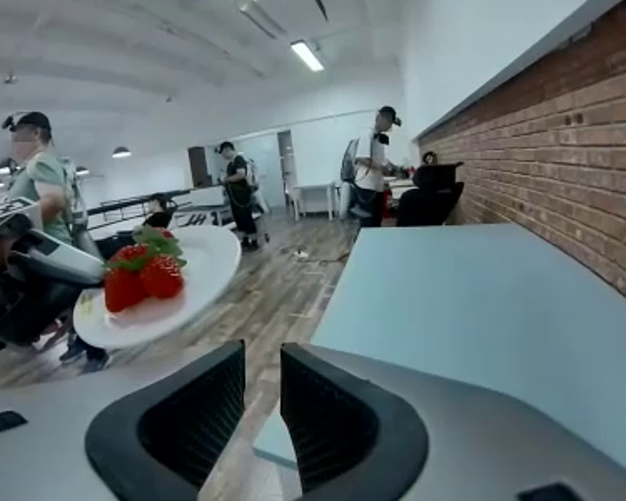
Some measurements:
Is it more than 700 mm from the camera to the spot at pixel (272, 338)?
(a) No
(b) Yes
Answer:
b
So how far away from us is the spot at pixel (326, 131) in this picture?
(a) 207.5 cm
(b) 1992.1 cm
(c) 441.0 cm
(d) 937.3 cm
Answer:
c
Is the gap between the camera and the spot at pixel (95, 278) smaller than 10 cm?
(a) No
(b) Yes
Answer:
a
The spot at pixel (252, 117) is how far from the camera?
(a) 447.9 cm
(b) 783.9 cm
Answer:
a
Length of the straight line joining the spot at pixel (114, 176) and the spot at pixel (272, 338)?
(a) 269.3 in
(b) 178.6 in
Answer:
b
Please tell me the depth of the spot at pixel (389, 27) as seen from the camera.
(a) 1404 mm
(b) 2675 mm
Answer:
b
